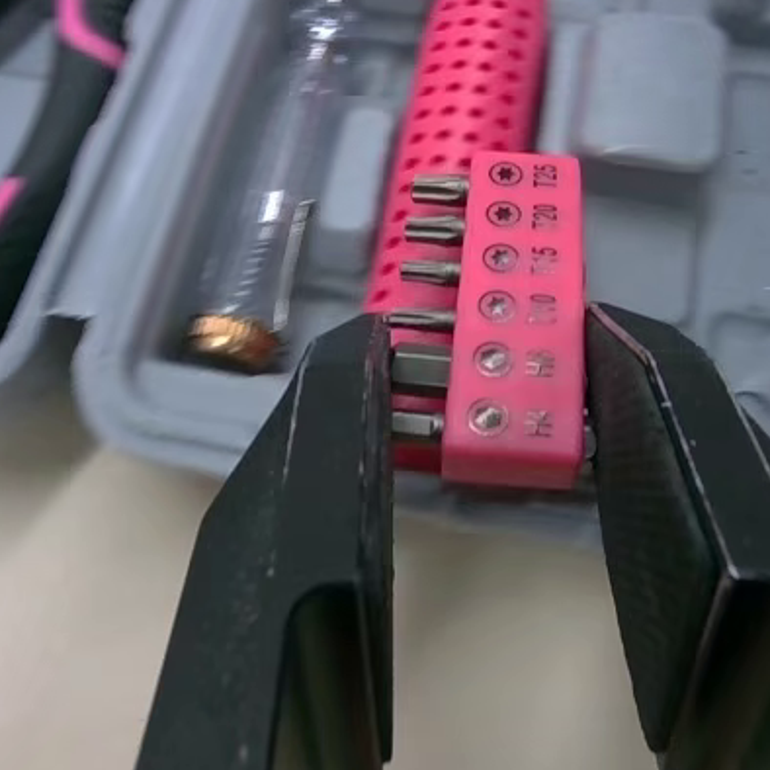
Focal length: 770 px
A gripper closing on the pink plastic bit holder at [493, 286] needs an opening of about 1.6 centimeters.
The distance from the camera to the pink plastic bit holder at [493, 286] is 9.8 centimeters.
